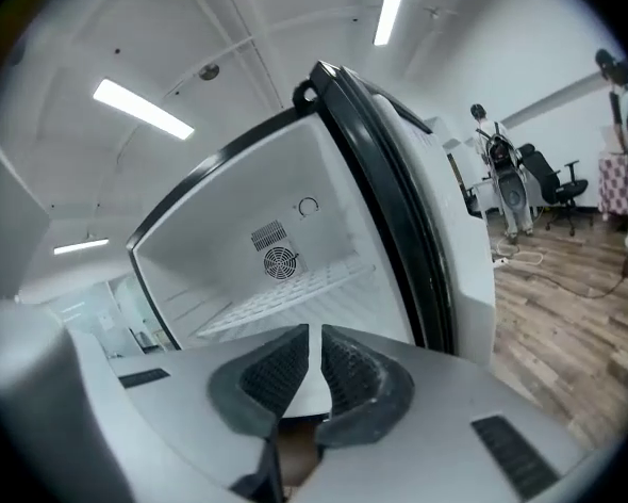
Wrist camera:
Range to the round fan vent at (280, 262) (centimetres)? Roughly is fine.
38

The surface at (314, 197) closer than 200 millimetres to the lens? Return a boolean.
False

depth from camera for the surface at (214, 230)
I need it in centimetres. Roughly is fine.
35

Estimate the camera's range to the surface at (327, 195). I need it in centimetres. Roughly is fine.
34

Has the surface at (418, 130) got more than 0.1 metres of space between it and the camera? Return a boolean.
True

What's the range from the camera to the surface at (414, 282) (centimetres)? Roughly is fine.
14

